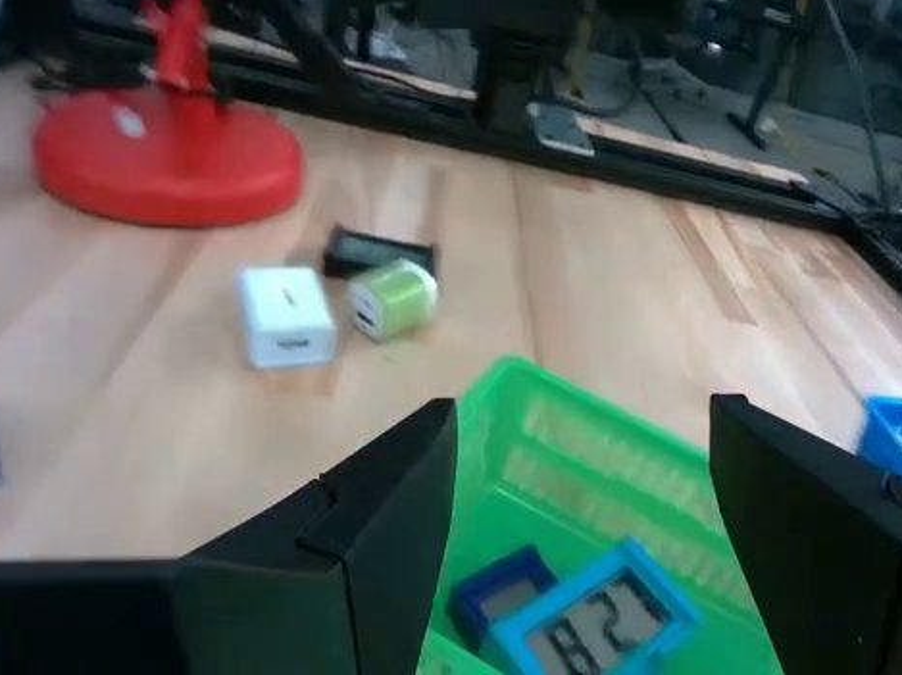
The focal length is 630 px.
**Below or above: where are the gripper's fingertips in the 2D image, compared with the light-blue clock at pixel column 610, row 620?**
above

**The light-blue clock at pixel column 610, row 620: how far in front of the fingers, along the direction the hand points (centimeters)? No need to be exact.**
approx. 5 centimeters

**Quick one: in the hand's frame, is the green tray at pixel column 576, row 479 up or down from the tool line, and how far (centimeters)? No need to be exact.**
9 centimeters down

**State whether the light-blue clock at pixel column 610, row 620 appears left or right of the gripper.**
right

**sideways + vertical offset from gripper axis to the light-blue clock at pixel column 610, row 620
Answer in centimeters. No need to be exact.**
1 centimeter right and 10 centimeters down

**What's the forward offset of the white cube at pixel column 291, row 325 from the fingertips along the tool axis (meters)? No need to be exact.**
approx. 0.16 meters

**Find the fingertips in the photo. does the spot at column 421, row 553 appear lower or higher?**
lower

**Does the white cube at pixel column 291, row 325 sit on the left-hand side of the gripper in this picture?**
yes

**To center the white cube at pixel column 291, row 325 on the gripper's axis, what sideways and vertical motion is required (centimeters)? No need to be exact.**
12 centimeters left, 4 centimeters down

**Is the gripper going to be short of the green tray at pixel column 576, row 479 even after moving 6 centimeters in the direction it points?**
yes

